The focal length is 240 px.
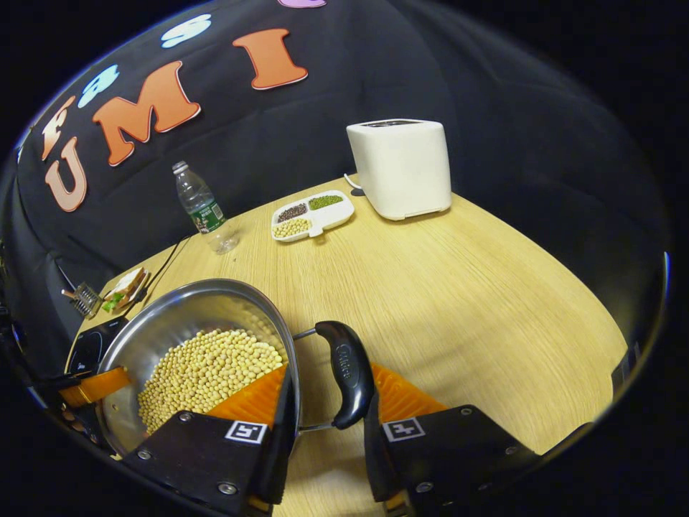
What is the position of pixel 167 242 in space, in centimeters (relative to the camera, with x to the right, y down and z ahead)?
(-60.9, -6.9, 62.5)

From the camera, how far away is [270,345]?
19.5 centimetres

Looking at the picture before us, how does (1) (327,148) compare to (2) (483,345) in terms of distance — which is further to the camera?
(1) (327,148)

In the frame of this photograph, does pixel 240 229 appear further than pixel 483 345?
Yes

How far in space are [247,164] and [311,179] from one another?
0.660 ft

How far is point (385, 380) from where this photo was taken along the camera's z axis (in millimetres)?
113

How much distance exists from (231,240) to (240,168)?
30.7 cm

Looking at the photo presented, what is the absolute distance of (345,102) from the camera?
523mm

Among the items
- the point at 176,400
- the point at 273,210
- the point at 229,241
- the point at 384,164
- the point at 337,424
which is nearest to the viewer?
the point at 337,424

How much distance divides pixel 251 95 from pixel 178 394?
0.749 metres

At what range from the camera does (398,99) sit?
1.747 ft

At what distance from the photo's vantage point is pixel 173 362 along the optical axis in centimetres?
18.6

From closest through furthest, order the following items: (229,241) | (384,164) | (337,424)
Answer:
(337,424)
(384,164)
(229,241)

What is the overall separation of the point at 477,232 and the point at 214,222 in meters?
0.453

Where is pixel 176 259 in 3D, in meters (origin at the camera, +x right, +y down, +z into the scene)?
(-0.438, 0.001, 0.490)

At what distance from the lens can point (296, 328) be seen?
0.764 feet

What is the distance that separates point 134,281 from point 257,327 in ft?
1.584

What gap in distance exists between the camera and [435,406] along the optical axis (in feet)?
0.265

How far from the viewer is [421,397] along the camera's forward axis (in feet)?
0.301

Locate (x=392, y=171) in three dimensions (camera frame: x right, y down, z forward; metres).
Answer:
(0.067, -0.134, 0.291)

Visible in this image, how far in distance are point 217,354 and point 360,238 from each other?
0.857 ft

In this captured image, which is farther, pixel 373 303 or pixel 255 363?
pixel 373 303

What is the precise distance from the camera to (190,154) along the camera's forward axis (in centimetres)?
49.8
